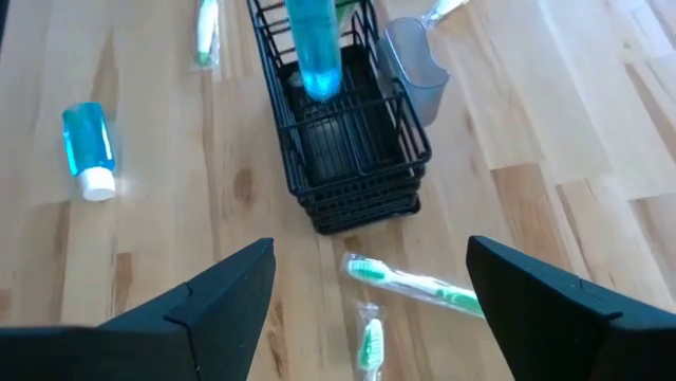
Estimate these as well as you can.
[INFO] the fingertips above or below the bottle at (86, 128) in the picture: below
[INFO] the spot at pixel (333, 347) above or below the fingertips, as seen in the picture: below
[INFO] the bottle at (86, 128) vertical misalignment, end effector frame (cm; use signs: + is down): -0.3
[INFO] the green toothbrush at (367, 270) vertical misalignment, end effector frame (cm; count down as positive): 8.0
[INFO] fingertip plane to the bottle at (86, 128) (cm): 20.1
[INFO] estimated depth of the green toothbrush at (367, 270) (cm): 23.9
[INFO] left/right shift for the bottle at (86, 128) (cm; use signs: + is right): -23.7
